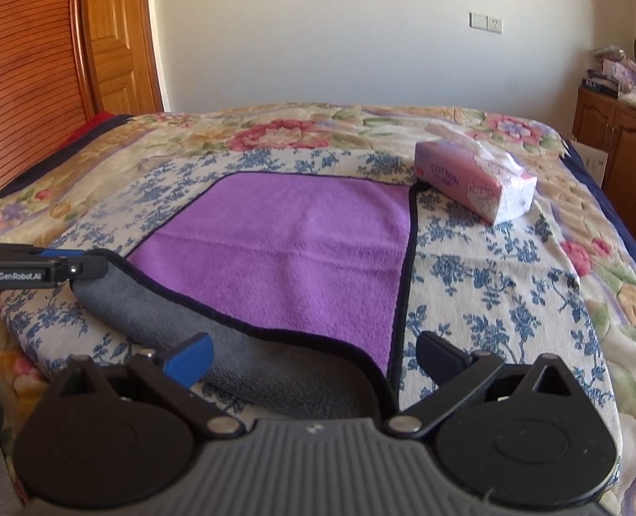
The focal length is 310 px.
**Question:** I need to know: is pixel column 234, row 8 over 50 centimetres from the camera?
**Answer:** yep

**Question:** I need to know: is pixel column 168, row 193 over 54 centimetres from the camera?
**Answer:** nope

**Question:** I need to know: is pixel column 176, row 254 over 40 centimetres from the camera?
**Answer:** nope

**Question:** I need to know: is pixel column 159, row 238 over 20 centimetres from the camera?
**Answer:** yep

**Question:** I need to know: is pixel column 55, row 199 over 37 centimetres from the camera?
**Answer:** yep

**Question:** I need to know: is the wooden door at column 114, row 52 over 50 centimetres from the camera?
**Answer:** yep

